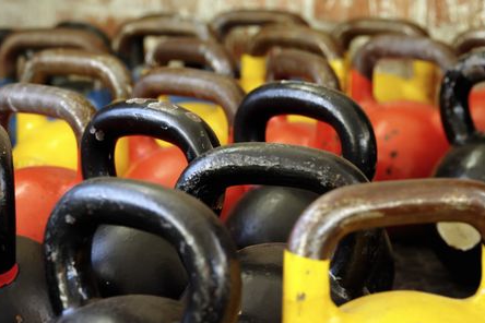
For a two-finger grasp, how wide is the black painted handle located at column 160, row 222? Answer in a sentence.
It measures about 16.1 cm.
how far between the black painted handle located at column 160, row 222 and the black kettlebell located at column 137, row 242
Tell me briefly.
About 27.4 cm.
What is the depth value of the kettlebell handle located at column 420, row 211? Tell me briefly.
Maybe 115.5 cm.
